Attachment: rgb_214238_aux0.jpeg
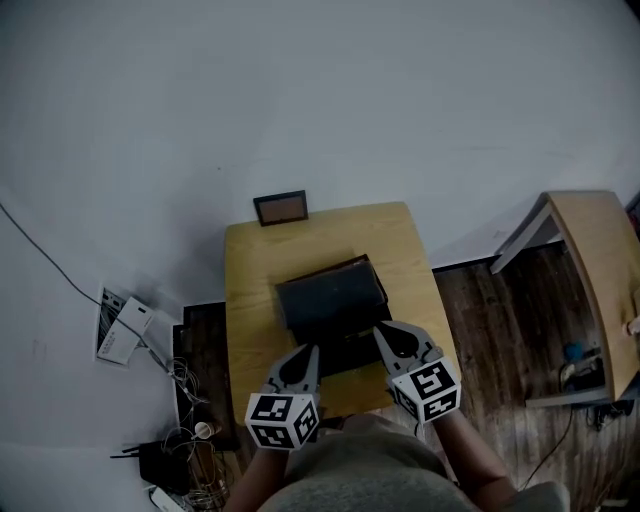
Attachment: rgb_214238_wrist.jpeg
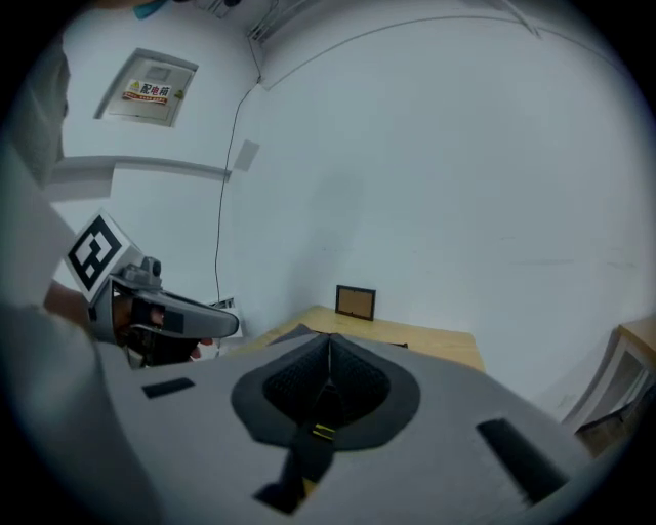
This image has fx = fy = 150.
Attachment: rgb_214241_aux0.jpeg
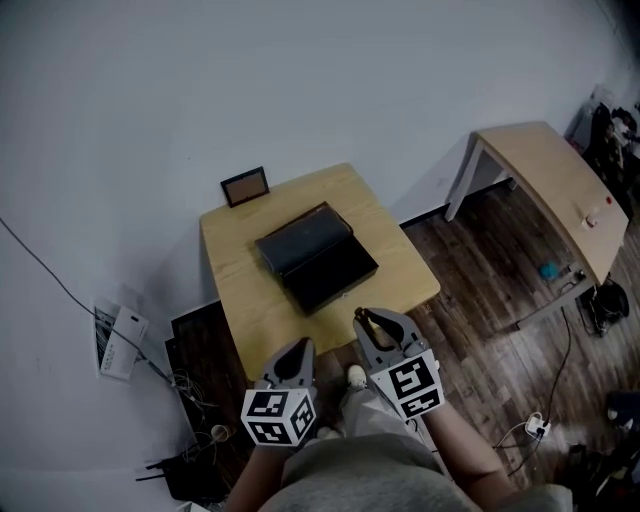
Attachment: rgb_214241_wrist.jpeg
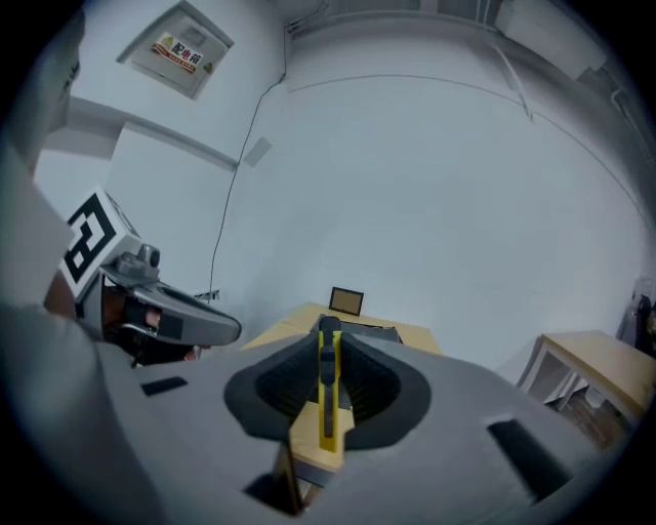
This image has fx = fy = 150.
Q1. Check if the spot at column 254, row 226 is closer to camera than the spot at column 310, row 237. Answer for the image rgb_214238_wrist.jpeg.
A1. No

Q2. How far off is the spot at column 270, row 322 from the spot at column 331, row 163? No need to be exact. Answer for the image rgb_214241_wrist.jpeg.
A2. 0.95 m

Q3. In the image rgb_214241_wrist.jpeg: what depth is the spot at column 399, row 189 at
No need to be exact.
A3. 0.62 m

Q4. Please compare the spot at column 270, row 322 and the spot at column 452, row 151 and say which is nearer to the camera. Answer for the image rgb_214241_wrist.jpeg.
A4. The spot at column 452, row 151

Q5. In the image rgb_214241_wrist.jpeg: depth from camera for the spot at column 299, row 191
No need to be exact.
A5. 0.78 m

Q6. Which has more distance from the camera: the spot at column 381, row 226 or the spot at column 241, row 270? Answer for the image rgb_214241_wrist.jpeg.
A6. The spot at column 241, row 270

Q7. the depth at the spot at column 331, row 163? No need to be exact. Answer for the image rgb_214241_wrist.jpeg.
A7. 0.71 m

